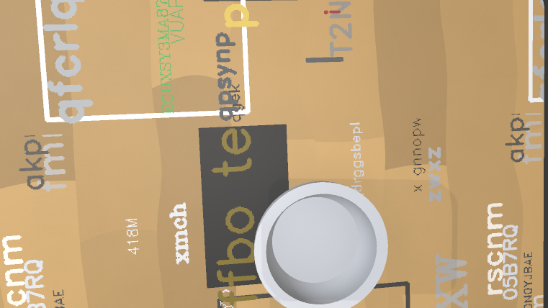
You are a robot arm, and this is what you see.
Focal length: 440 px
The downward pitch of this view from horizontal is 82 deg.
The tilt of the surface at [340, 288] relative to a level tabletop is 74 deg.
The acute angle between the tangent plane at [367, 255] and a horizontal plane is 75 deg.
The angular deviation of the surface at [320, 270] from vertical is 90 deg.
